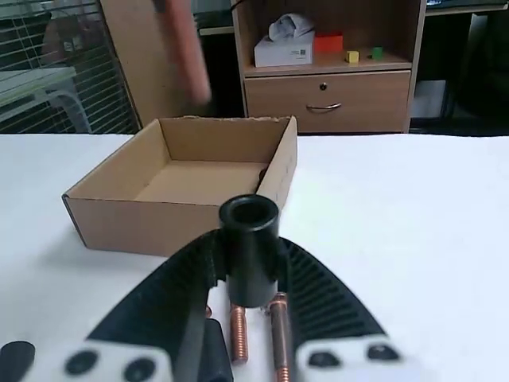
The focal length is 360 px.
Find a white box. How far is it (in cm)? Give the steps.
Position in the image: (289, 51)
Opposite edges: (255, 51), (312, 47)
Apparent size = sqrt((312 - 255)^2 + (51 - 47)^2) = 57 px
Real size ≈ 18.0 cm
Depth = focal length * real size / apparent size = 360 * 18.0 / 57 = 113.7 cm
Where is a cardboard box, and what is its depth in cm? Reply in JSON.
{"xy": [154, 195], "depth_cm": 35.3}
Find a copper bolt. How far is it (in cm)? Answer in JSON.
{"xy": [237, 329], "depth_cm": 20.6}
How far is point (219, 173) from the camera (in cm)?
37.8
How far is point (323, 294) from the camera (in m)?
0.098
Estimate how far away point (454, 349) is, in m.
0.191
